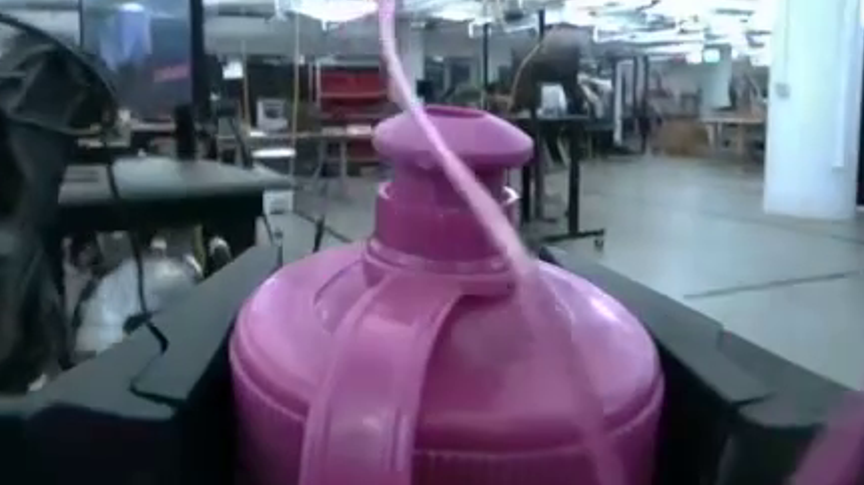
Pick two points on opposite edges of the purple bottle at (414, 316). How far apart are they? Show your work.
Actual size ≈ 4.5 cm
Edge pixels: (241, 316), (630, 316)
Apparent size = 630 − 241 = 389 px
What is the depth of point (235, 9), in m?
5.231
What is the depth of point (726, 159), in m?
5.551
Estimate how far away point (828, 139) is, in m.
4.732
